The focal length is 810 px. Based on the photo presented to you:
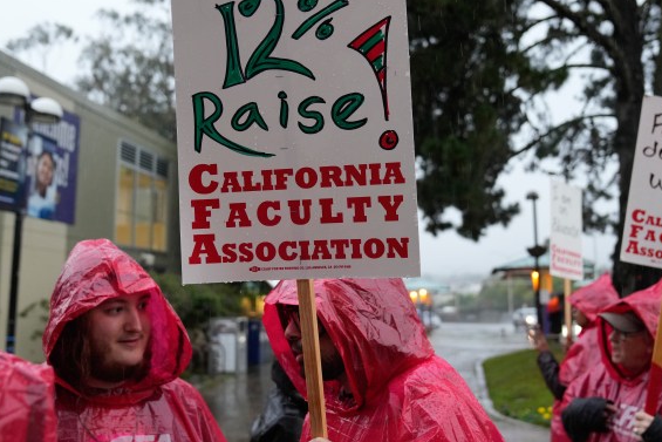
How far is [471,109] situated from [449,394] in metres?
12.0

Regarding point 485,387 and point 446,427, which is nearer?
point 446,427

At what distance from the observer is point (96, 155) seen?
2268cm

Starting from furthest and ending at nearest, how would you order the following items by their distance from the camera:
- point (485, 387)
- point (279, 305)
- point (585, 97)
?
point (585, 97), point (485, 387), point (279, 305)

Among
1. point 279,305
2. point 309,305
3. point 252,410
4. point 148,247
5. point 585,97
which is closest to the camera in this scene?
point 309,305

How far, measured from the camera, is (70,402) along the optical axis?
2587 millimetres

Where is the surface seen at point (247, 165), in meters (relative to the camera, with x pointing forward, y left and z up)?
(2.06, 0.21, 0.14)

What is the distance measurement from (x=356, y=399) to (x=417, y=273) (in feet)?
1.88

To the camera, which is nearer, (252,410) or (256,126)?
(256,126)

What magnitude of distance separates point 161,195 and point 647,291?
944 inches

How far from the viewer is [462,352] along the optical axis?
2692cm

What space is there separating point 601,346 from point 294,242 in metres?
2.62

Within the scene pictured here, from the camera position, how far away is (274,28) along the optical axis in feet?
6.80

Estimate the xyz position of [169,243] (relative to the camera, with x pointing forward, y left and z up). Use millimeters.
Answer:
(27337, 5345, -728)

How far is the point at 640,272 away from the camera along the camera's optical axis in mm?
13351

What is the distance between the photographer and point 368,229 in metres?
1.99

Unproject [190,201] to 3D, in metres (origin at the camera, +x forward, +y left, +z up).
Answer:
(2.11, 0.36, 0.05)

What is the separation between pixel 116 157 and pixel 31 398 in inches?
917

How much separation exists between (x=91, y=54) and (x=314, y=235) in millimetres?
40899

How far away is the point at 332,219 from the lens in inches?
79.4

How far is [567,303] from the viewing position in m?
6.65

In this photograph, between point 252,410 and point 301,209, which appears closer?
point 301,209

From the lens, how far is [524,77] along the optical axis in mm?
13207
